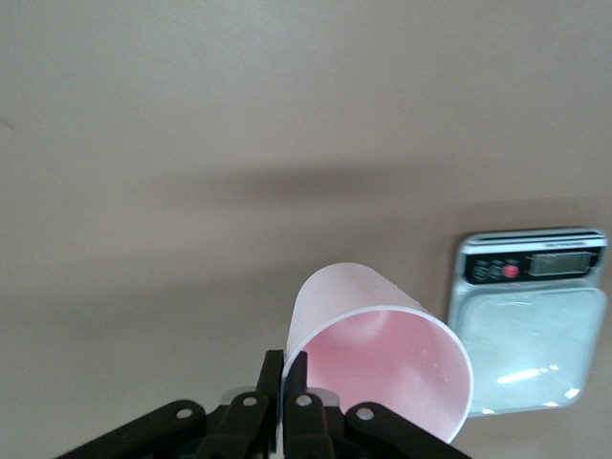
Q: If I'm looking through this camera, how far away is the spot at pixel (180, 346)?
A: 14.1 in from the camera.
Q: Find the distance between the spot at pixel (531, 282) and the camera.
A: Around 13.7 in.
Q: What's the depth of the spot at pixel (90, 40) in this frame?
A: 10.3 in from the camera.
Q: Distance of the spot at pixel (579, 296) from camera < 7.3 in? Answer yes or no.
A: No.
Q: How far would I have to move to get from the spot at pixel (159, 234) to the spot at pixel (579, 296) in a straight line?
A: ~15.2 in
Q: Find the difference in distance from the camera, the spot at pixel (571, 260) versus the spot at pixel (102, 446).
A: Around 9.9 in deeper.
